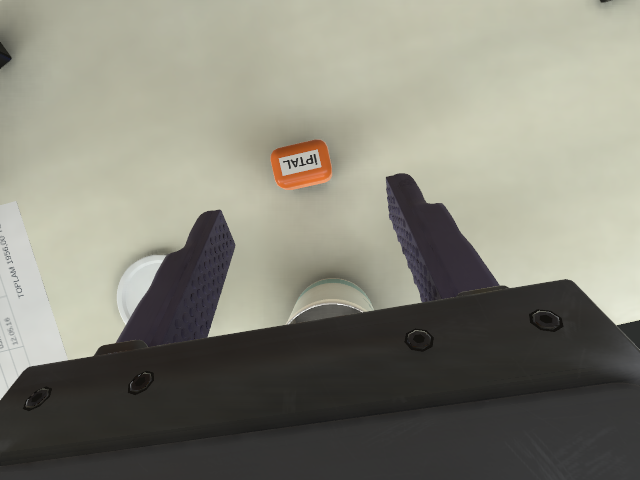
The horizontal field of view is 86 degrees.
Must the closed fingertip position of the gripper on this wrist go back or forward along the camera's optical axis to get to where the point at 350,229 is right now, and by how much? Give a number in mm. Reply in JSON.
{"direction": "forward", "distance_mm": 129}

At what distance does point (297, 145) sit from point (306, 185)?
3.0 cm

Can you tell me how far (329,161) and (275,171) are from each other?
37mm

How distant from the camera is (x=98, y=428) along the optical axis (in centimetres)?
5.7

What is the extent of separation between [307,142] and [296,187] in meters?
0.033

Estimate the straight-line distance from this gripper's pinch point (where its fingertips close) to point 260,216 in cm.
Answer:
13.8

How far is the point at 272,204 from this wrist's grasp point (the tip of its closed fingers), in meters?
0.135

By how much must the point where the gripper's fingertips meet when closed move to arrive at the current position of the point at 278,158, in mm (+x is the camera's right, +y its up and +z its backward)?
(-22, 42, -77)

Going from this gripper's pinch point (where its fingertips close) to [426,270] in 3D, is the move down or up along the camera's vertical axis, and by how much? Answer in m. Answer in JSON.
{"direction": "down", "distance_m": 0.020}

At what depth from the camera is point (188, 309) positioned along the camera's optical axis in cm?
10.6

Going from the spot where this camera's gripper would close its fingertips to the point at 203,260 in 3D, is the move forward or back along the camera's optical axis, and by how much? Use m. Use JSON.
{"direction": "back", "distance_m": 0.029}

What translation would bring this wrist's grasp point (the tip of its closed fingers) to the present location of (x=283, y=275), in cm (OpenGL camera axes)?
(-2.4, -4.2, -13.5)

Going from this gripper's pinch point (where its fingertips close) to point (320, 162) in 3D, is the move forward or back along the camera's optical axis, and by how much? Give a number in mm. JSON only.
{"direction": "forward", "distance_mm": 76}

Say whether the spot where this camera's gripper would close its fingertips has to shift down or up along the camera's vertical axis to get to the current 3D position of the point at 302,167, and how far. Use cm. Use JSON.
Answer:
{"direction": "up", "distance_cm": 3.6}

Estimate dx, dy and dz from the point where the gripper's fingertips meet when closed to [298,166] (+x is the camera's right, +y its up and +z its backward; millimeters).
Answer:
(-8, 37, -77)

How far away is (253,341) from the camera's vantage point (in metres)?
0.066

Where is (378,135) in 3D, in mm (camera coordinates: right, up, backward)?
(46, 83, -273)

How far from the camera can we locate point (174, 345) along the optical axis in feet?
0.227

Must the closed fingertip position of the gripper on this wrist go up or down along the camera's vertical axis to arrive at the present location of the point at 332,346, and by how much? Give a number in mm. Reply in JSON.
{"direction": "down", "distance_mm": 31}

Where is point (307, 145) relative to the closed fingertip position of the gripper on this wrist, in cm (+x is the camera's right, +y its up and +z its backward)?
(-0.2, 5.0, -7.6)
